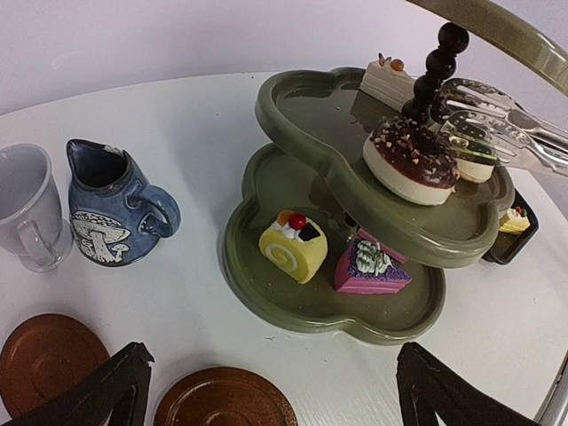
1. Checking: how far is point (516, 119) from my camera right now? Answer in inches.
About 5.8 in.
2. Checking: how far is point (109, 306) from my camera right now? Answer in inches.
About 9.0 in.
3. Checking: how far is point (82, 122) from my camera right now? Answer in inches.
About 14.1 in.
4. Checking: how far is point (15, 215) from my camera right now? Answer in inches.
About 6.2 in.
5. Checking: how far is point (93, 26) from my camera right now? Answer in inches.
About 13.4 in.
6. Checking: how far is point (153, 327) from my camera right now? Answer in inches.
About 9.0 in.
